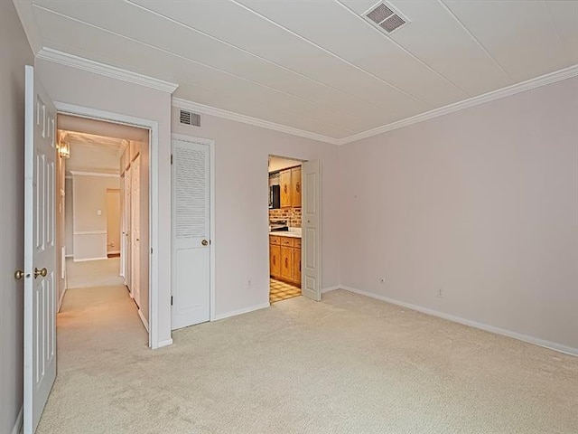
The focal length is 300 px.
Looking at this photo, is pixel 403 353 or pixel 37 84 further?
pixel 403 353

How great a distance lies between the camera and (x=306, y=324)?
3.62 m

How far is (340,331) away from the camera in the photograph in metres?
3.40

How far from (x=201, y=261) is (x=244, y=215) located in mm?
833

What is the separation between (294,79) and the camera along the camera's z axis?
293 centimetres

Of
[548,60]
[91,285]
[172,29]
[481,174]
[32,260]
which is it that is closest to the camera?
[32,260]

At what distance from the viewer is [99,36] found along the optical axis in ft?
7.36

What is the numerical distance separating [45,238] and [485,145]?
433cm

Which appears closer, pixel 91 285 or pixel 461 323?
pixel 461 323

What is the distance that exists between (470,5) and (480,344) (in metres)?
3.00

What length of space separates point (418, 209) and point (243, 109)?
8.90 ft

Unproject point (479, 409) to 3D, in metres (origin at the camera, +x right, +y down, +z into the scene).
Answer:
(1.30, 1.31, 2.03)

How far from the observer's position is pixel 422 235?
408cm

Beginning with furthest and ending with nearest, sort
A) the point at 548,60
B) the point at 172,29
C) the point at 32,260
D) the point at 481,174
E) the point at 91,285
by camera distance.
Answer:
1. the point at 91,285
2. the point at 481,174
3. the point at 548,60
4. the point at 172,29
5. the point at 32,260

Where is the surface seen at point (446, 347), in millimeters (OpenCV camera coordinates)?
(1575, 1304, 2963)

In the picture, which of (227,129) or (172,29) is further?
(227,129)

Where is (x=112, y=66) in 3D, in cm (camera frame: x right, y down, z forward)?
(-158, -134, 264)

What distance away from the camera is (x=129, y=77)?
9.12ft

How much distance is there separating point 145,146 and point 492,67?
3666 mm

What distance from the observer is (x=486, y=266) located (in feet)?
11.2

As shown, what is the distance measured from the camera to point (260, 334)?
333 centimetres

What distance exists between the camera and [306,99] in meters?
3.45

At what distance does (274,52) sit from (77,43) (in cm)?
155
